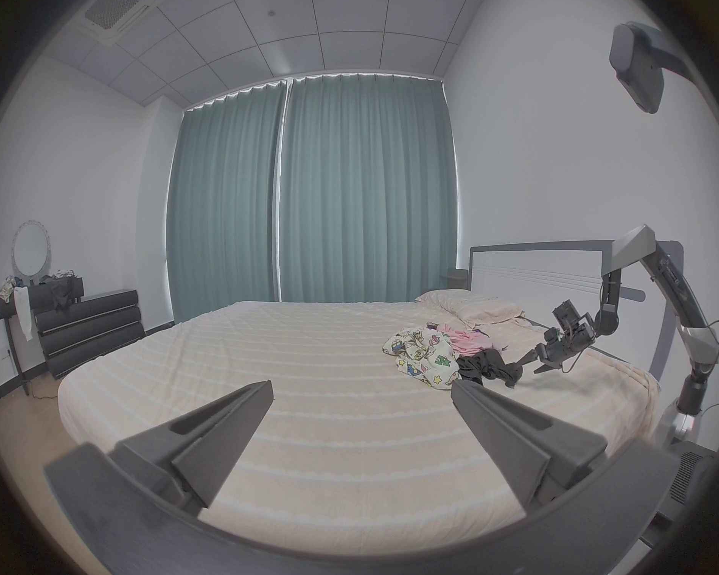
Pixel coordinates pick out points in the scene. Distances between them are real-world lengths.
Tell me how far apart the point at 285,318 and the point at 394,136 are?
196.5cm

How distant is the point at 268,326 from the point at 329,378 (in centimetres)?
59.2

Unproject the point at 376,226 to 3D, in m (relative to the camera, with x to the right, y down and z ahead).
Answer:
(0.160, -0.579, 1.822)

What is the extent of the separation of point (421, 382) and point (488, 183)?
150.6 centimetres

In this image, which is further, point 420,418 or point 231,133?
point 231,133

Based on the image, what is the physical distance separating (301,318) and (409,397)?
2.774ft

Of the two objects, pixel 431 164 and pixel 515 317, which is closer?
pixel 515 317

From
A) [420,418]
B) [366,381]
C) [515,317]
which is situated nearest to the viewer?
[420,418]

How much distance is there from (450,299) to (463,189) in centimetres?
115.5

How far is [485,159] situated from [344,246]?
1.435 metres

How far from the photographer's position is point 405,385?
0.511m

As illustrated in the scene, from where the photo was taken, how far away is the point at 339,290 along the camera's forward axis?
1.914m

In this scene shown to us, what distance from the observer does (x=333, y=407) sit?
1.407ft

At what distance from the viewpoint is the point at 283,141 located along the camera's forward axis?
1.673 m

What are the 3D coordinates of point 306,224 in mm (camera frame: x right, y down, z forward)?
(-510, -604, 1812)

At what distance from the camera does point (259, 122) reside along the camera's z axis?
63.99 inches

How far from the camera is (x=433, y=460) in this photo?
0.889 ft

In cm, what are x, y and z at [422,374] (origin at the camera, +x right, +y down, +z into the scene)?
(18.0, 25.2, 52.7)

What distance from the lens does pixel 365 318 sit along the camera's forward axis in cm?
116.0

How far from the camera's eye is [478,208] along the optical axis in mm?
1405

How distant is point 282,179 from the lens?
1.739 metres

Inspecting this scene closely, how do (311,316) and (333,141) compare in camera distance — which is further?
(333,141)

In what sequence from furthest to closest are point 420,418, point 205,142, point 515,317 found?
point 205,142
point 515,317
point 420,418
